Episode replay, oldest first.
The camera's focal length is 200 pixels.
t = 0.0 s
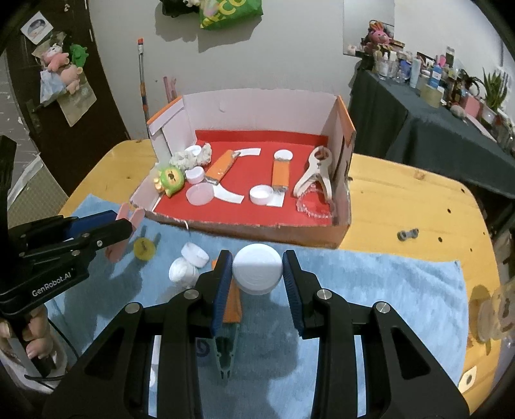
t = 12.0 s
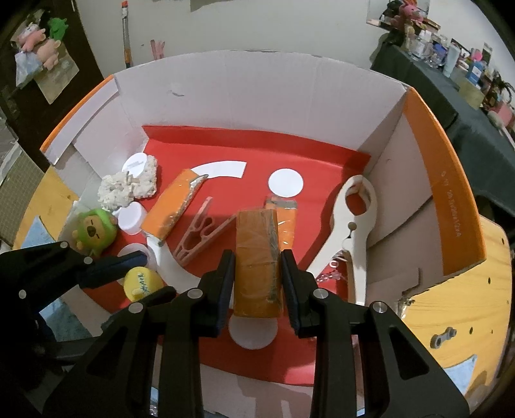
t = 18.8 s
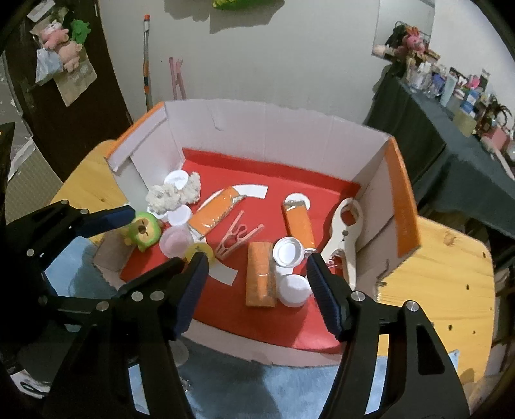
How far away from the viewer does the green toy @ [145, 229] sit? 18.7cm
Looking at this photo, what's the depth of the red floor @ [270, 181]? 25.1cm
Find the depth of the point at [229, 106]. 19.3cm
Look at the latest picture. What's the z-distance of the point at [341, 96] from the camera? 77.8cm
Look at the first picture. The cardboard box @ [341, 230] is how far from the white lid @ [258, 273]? 11.2cm
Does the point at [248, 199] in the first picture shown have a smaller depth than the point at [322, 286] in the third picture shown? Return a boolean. False
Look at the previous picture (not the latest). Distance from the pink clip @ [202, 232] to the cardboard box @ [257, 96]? 11.8cm
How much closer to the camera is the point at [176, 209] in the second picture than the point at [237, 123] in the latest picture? 5.2cm
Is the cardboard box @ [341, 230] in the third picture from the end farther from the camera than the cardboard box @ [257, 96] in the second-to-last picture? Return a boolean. True
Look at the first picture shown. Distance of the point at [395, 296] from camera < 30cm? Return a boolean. True
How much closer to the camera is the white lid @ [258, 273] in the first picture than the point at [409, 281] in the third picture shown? 6.3cm
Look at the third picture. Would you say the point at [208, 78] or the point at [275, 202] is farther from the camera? The point at [208, 78]
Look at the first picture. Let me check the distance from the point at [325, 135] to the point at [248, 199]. 17.6cm
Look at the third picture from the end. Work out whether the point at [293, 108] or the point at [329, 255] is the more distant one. The point at [293, 108]
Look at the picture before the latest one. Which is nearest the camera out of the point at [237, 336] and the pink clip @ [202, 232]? The point at [237, 336]
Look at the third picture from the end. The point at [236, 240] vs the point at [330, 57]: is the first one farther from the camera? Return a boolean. False
